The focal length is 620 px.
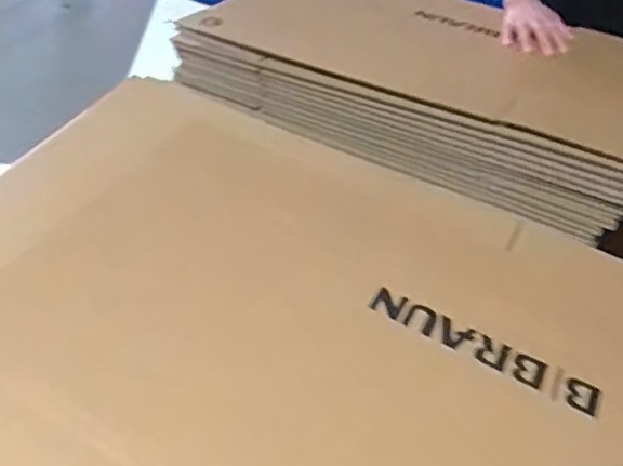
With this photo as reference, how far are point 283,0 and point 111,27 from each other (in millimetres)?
625

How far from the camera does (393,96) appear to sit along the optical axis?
38.70 inches

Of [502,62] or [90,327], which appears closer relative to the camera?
[90,327]

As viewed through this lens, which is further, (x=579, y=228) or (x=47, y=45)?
(x=47, y=45)

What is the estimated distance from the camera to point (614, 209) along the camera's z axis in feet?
2.778

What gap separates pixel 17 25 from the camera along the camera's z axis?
152.6 cm

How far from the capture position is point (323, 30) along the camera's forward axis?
122.4cm

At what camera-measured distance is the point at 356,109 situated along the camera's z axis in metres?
1.031

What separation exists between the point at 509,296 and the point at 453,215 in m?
0.128

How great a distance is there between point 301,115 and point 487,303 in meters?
0.466

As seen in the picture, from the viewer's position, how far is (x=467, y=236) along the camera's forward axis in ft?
2.719

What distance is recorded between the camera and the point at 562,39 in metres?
1.065

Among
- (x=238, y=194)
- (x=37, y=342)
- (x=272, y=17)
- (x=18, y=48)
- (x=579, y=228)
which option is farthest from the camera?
(x=18, y=48)

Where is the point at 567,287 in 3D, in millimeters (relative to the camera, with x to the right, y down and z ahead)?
(318, 67, 771)

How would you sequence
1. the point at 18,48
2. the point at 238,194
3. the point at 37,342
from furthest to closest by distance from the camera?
1. the point at 18,48
2. the point at 238,194
3. the point at 37,342

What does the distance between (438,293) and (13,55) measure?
117.3 cm

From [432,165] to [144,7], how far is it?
1.051 meters

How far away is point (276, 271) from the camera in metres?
0.772

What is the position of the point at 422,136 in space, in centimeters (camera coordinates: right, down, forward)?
(17.8, -15.5, 98.9)

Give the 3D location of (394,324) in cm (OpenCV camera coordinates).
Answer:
(7.8, 8.6, 58.8)

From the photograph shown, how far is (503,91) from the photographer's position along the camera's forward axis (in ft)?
3.664

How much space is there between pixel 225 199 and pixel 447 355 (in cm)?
34.9
